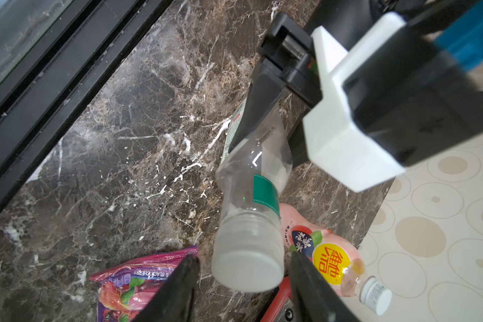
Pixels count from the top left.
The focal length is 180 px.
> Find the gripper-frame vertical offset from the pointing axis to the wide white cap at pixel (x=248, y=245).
up: 11mm
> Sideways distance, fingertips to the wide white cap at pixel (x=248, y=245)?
right: 1mm
